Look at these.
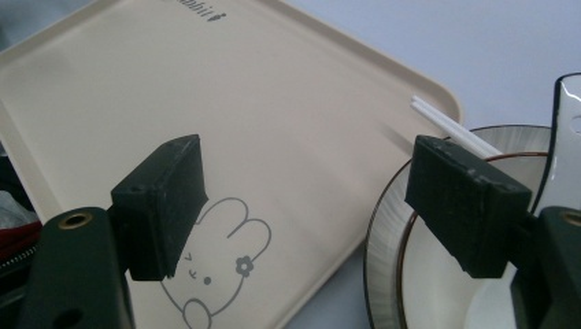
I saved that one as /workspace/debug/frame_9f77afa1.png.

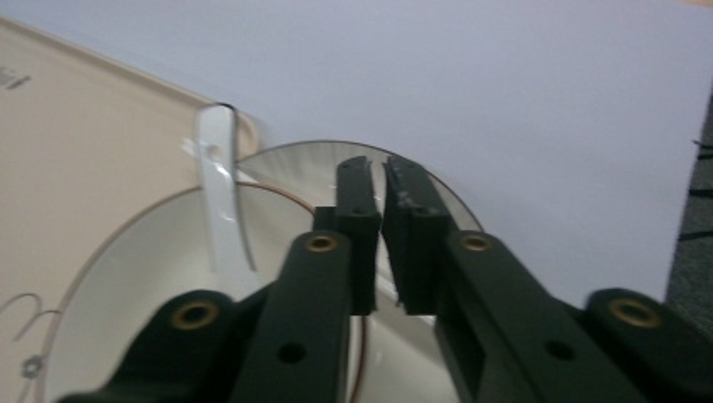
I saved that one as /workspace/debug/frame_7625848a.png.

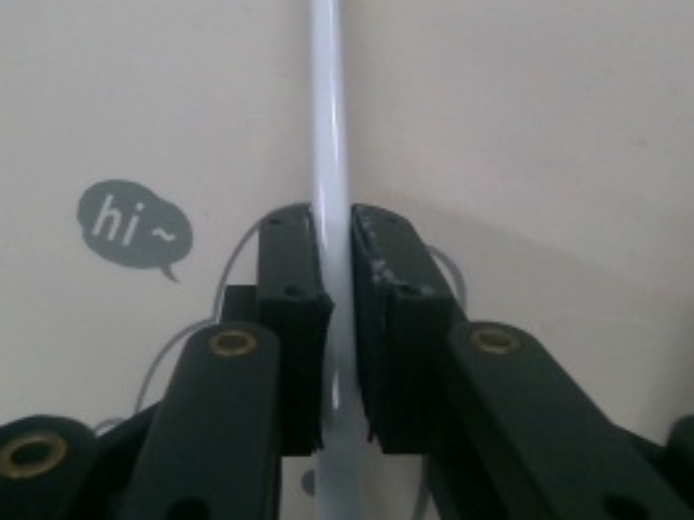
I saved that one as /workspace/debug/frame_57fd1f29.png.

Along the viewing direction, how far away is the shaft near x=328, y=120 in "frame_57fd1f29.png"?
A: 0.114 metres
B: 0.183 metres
A
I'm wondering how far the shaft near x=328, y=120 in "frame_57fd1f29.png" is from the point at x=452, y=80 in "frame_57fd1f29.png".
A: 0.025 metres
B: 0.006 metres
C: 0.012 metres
A
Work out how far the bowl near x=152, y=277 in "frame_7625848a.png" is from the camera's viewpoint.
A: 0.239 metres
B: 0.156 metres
B
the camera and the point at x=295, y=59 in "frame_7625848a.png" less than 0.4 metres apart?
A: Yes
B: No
A
